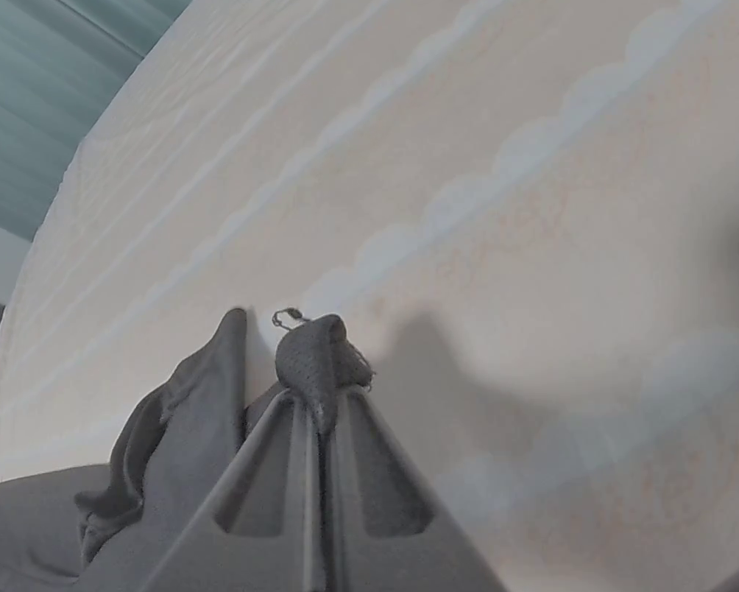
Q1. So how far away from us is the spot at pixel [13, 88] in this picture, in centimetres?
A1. 103.1 cm

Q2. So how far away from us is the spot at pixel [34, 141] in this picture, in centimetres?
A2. 128.5 cm

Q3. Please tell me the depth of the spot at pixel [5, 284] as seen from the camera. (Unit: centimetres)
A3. 168.3 cm

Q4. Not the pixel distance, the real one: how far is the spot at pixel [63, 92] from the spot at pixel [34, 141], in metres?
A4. 0.367 m

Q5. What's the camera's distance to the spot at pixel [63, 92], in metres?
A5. 1.136 m

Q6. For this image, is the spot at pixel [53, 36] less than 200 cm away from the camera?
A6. Yes

